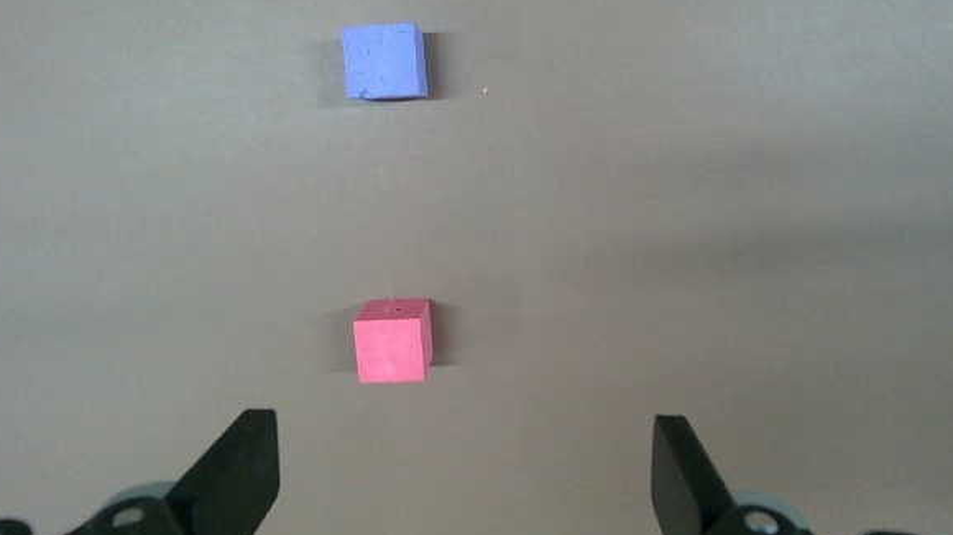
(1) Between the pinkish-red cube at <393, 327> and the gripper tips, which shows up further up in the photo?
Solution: the pinkish-red cube at <393, 327>
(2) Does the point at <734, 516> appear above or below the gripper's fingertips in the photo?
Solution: below
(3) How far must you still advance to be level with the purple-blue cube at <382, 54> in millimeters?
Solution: roughly 380mm
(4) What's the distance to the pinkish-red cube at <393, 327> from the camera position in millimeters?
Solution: roughly 564mm
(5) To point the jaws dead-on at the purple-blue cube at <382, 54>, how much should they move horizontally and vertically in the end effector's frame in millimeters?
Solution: left 94mm and up 159mm
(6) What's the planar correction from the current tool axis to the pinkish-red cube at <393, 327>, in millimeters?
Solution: left 90mm and down 76mm
